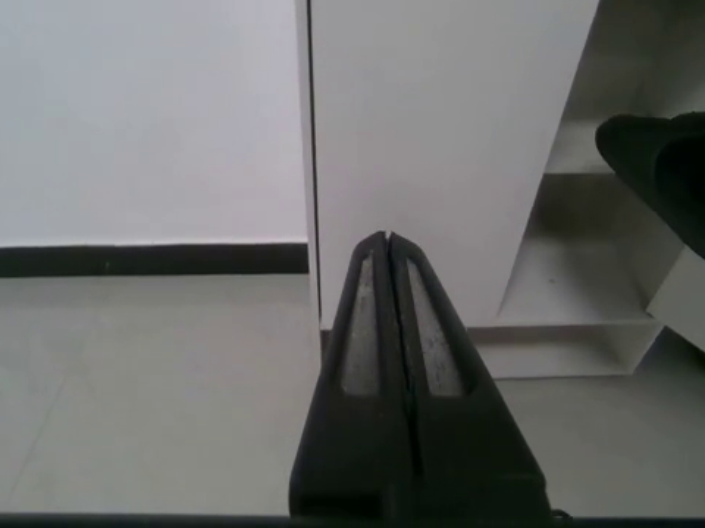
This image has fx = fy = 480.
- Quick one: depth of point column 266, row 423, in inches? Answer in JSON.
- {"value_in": 22.1}
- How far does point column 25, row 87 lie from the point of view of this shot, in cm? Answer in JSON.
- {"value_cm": 54.1}
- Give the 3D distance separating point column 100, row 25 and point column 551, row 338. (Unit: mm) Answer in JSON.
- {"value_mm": 663}
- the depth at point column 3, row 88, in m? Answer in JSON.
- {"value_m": 0.541}
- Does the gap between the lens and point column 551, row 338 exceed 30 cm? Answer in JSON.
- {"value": true}
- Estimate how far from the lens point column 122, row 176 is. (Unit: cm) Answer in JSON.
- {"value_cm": 61.5}
